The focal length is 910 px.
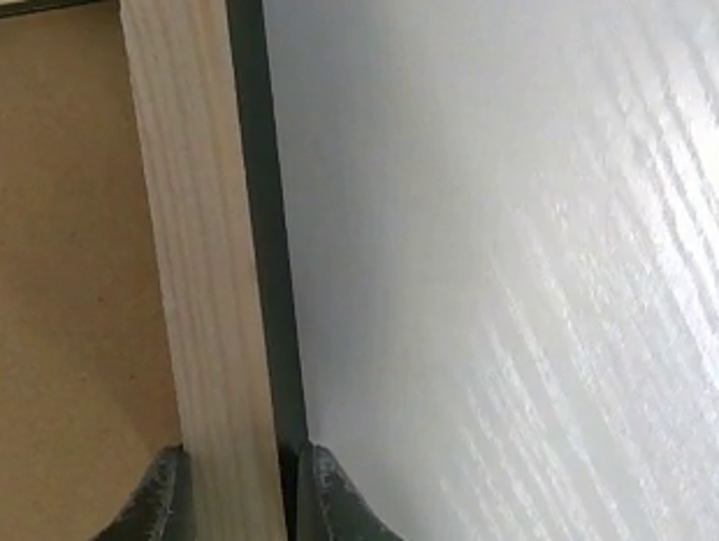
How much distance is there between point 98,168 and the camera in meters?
0.15

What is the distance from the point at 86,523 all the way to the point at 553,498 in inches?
3.36

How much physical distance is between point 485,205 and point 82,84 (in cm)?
7.0

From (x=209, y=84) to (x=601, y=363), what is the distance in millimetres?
72

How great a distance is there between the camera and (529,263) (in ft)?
0.46

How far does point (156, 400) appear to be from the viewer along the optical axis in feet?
0.52

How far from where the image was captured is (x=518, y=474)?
0.15 metres

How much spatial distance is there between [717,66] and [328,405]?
2.95 inches

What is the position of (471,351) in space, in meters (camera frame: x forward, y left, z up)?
(0.144, -0.017, -0.013)

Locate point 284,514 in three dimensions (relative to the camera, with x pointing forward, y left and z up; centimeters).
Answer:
(14.6, 1.2, -4.0)

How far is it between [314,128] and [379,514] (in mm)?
64

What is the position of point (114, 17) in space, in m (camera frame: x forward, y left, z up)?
(0.150, 0.040, 0.041)

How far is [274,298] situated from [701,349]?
0.211ft

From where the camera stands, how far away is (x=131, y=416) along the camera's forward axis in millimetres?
160

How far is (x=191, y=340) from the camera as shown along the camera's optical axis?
14.6 cm

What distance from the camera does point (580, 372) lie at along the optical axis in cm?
14.2

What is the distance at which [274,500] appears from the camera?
0.15 metres

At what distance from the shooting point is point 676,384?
140 mm
